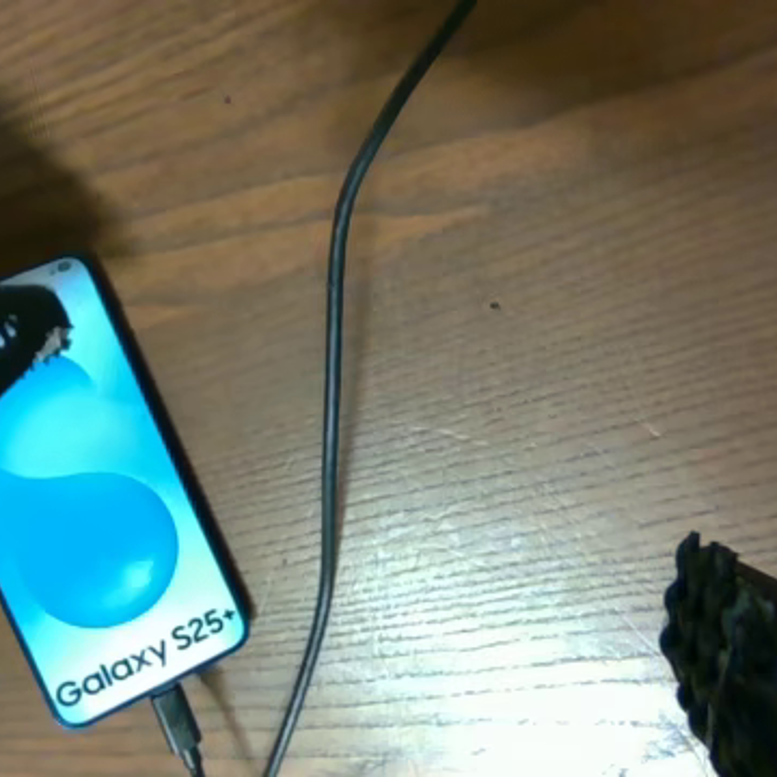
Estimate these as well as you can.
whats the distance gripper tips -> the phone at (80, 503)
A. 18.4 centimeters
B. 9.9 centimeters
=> A.
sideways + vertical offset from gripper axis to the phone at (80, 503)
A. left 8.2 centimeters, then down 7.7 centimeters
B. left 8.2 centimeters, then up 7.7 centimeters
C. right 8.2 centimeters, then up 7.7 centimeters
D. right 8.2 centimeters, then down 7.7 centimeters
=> A.
